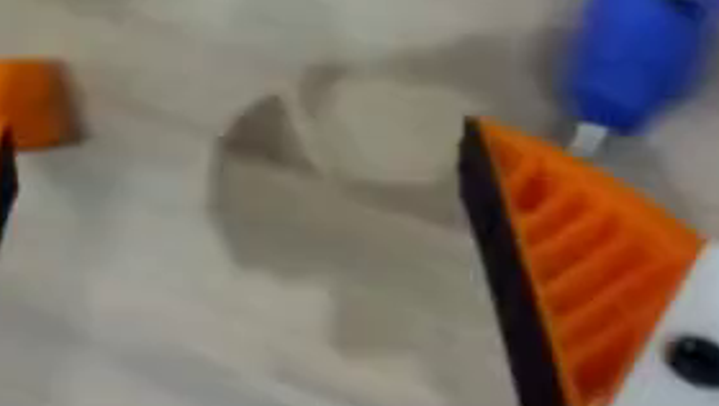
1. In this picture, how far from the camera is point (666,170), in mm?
roughly 413 mm
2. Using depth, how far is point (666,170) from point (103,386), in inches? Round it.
roughly 10 in
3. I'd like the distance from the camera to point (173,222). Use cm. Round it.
roughly 42 cm
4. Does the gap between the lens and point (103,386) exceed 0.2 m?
yep
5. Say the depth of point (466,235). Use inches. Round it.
roughly 16 in
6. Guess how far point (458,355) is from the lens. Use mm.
roughly 422 mm
